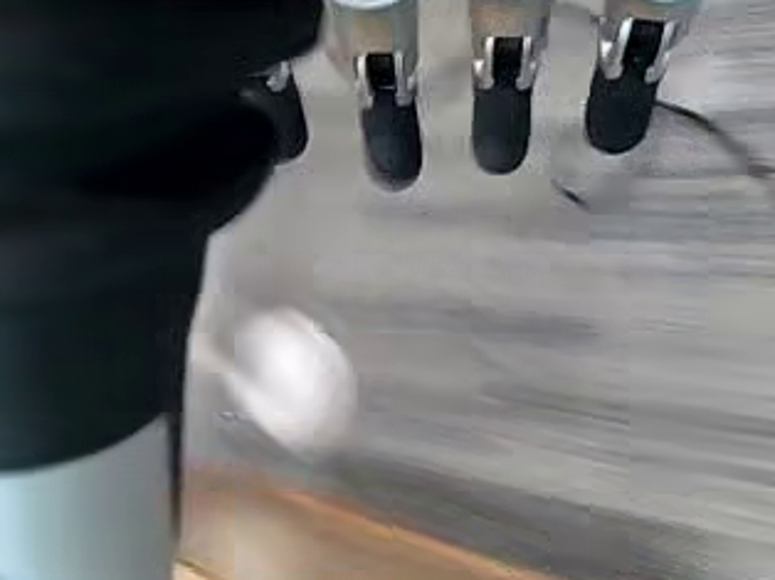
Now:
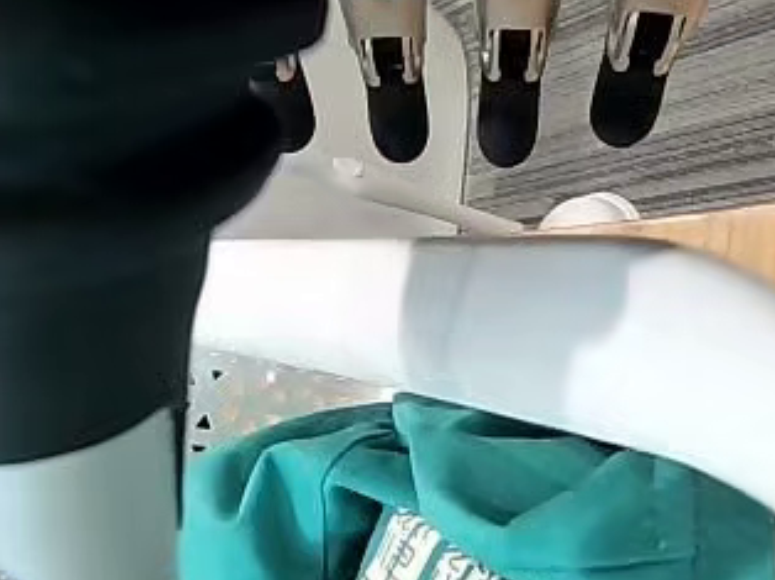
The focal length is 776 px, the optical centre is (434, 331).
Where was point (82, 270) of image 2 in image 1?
on the gripper
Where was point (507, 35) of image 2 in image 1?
on the gripper
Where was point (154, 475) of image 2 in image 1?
on the gripper
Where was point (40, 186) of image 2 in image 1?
on the gripper
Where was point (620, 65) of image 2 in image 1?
on the gripper
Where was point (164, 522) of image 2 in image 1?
on the gripper
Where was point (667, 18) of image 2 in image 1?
on the gripper
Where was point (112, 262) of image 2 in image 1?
on the gripper
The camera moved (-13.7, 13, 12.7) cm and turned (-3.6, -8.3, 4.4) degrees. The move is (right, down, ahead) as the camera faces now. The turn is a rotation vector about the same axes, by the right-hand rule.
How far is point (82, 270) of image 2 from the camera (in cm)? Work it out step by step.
Match in image 1: it moves with the camera, so can't triangulate
Depth: about 5.2 cm
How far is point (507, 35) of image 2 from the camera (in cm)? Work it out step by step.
Match in image 1: it moves with the camera, so can't triangulate
Depth: about 16.5 cm
